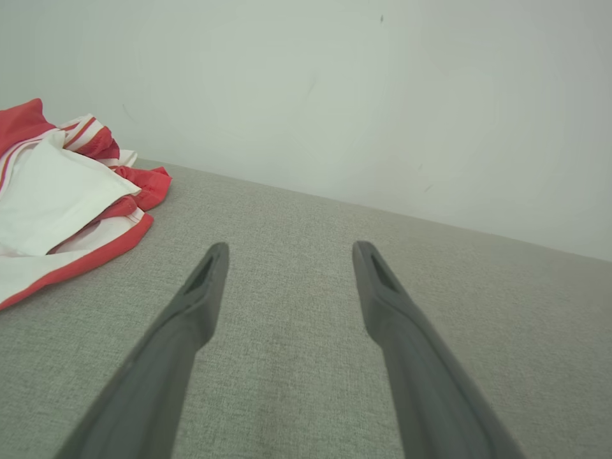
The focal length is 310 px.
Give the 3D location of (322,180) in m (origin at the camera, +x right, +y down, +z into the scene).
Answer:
(0.032, -0.095, 0.623)

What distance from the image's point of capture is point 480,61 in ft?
1.715

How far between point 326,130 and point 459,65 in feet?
0.781

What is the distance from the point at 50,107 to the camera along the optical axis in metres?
0.554

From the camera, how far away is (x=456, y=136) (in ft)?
1.911

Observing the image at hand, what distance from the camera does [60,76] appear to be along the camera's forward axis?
0.530 metres

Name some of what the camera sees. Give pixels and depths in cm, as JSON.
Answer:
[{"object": "garment", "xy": [6, 211], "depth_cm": 22.7}]

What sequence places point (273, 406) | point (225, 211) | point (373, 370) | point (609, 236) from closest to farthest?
point (273, 406)
point (373, 370)
point (225, 211)
point (609, 236)

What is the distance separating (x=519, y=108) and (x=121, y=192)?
0.632 meters

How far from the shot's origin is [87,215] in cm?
25.0

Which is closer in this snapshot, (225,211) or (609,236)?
(225,211)

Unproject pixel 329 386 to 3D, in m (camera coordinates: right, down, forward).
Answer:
(0.016, 0.106, 0.205)

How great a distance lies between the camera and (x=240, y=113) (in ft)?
1.849

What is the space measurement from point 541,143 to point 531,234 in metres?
0.196

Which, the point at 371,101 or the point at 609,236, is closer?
the point at 371,101

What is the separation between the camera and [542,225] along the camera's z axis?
661mm

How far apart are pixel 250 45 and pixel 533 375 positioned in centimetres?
56.7

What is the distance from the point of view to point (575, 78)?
0.531 meters
